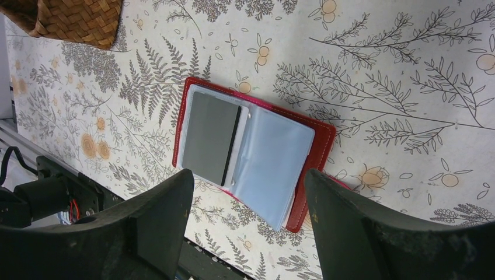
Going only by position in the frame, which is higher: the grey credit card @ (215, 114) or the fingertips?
The grey credit card @ (215, 114).
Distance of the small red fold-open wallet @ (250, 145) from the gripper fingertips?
3.4 inches.
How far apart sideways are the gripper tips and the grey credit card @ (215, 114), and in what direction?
1.3 inches left.
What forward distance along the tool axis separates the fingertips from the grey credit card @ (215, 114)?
3.7 inches.
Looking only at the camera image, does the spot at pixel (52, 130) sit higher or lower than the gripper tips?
Higher.
